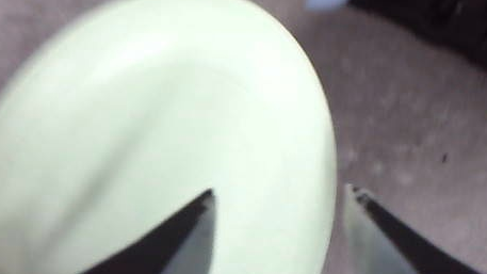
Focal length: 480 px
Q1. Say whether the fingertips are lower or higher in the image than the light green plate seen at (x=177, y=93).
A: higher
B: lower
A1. B: lower

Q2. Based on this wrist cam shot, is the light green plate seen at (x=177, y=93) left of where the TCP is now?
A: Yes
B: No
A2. A: Yes

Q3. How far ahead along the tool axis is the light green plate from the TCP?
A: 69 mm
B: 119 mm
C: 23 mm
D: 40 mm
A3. B: 119 mm

